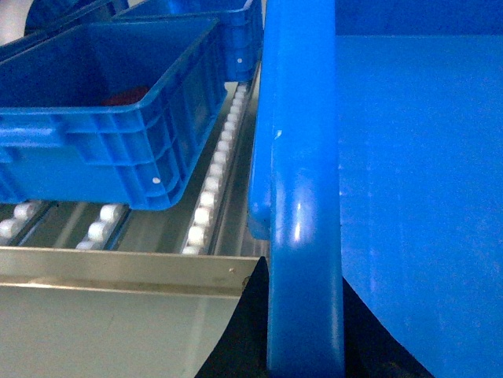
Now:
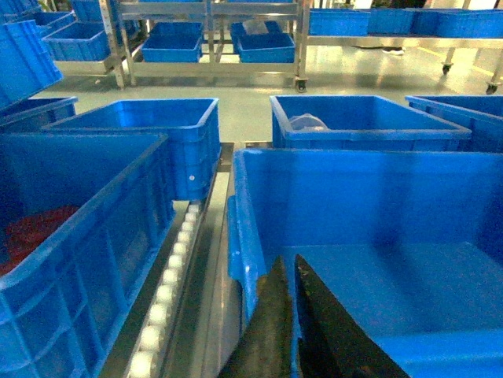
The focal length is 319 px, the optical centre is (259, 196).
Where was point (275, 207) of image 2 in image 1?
hidden
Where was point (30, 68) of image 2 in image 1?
out of view
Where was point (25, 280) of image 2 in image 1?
[149, 106]
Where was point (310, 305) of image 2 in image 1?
on the gripper
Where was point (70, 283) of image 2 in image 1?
[167, 118]
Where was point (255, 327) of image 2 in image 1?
on the gripper
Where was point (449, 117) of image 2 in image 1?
out of view
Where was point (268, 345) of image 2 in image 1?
on the gripper
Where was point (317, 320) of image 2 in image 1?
on the gripper
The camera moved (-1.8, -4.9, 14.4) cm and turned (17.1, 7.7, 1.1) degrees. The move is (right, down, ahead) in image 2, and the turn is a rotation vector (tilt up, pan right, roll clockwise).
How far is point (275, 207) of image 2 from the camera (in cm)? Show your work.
In image 1: hidden, so can't triangulate
Estimated depth ≈ 47.9 cm
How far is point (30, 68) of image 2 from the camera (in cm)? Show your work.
In image 1: out of view, so can't triangulate
Estimated depth ≈ 83.5 cm
